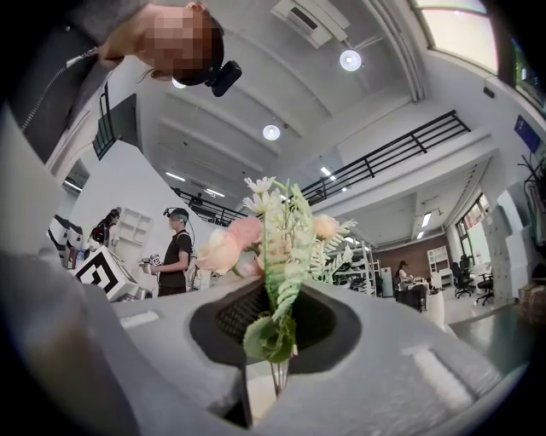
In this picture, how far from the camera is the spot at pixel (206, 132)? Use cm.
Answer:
427.7 cm or so.
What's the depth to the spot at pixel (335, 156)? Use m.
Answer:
I'd estimate 4.205 m.
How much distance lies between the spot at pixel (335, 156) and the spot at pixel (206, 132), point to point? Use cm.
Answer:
Roughly 506.1 cm in a straight line.
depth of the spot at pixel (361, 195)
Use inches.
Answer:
It's about 96.1 in away.
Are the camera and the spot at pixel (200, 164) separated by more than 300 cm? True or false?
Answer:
True.
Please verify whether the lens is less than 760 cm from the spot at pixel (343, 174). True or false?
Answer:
True.
